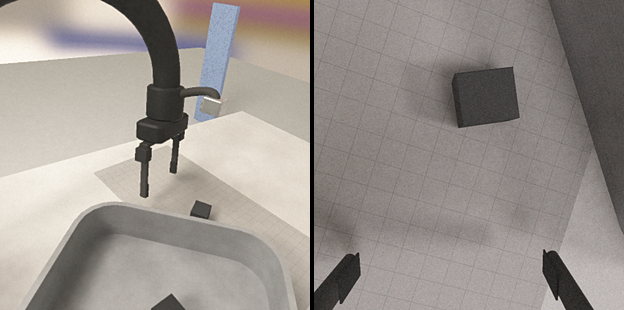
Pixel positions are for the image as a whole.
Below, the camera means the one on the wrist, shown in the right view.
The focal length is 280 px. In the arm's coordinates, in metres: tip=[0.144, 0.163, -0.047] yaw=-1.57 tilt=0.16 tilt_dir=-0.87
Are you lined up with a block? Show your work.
Block: pixel (485, 97)
Spot straight below the gripper: (449, 249)
Gap right in the image ≈ 0.019 m
Gap up in the image ≈ 0.095 m
Image right, in the arm's axes = (cos(yaw), sin(yaw)) = (cos(-1.57), sin(-1.57)) = (0.001, -1.000)
Image up, in the arm's axes = (-sin(yaw), cos(yaw)) = (1.000, 0.001)
Move = gap right × image right + gap up × image up = 0.019 × (0.001, -1.000) + 0.095 × (1.000, 0.001) = (0.095, -0.019) m
New position = tip + move = (0.144, 0.163) + (0.095, -0.019) = (0.239, 0.144) m
Length of the move = √(0.095² + (-0.019)²) = 0.097 m
Lined up (within 0.02 m)? 0.097 ≥ 0.02, so no
